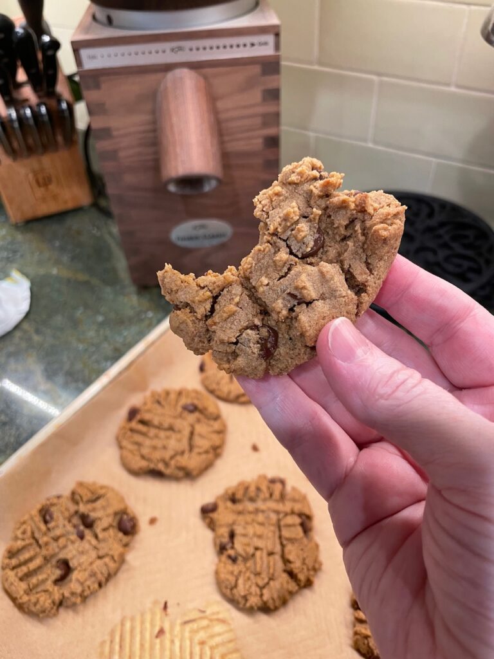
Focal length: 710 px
**Depth estimate for the cookie on parchment paper at column 263, row 542, please. Answer in a sentence.**
It's roughly 299 mm from the lens.

**Depth estimate for the round cookie at column 289, row 275, please. Answer in a sentence.**
It's roughly 229 mm from the lens.

**Depth estimate for the spot at column 489, row 56, please. Answer in a sentence.**
It's roughly 321 mm from the lens.

**Depth estimate for the spot at column 31, row 321, please. Answer in a sentence.**
It's roughly 355 mm from the lens.

**Depth estimate for the spot at column 102, row 430, please. Answer in a sentence.**
It's roughly 334 mm from the lens.

**Depth estimate for the spot at column 266, row 143, please. Answer in a sentence.**
It's roughly 311 mm from the lens.

